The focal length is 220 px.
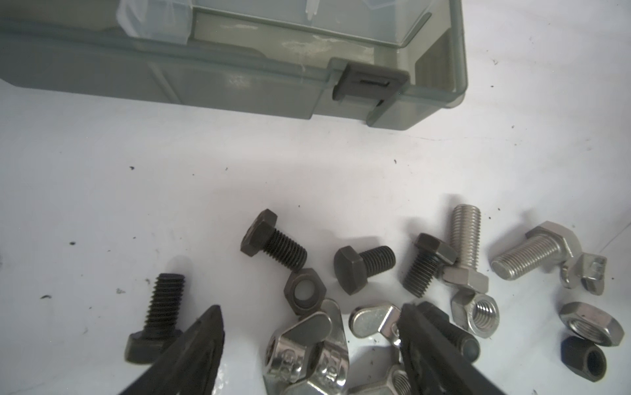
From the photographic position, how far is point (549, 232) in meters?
0.15

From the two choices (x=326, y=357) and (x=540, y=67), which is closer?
(x=326, y=357)

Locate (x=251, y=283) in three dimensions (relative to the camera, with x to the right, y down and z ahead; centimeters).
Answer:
(-3.4, 4.8, 12.5)

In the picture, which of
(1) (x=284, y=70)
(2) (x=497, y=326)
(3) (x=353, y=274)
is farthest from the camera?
(2) (x=497, y=326)

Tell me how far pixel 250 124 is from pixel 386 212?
0.332 ft

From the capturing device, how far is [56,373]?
0.10 m

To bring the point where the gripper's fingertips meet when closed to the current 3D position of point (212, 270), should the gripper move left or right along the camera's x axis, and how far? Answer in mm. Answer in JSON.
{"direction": "left", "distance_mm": 54}

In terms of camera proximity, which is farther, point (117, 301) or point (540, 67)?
point (540, 67)

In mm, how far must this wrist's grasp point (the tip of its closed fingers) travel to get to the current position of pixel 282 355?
33

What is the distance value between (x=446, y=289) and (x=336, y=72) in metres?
0.14

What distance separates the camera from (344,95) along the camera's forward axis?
10.7 cm

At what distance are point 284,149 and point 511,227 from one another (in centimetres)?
17.4

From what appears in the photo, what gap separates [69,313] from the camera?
0.354 ft

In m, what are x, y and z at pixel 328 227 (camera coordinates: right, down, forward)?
(0.010, 0.021, 0.137)

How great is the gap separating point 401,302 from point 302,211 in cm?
8.3

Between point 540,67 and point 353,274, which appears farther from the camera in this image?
point 540,67

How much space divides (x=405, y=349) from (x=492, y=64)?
21.3 cm

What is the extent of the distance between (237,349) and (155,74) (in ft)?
0.44

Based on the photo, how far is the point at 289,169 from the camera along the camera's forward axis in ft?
0.45

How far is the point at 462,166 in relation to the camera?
0.533ft

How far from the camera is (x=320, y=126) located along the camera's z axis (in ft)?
0.48

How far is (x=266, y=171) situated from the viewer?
0.442 ft

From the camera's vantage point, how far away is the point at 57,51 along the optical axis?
0.277ft

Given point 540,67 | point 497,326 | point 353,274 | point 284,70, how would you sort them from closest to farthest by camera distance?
point 284,70 → point 353,274 → point 497,326 → point 540,67

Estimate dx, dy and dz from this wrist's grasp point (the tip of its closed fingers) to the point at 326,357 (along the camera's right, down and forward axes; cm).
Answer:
(0.8, 2.8, 1.9)

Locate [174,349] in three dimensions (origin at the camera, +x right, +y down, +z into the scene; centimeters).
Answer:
(-4.3, 4.6, 6.9)

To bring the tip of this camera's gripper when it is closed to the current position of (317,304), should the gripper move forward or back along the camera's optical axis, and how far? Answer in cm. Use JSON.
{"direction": "forward", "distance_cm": 2.5}
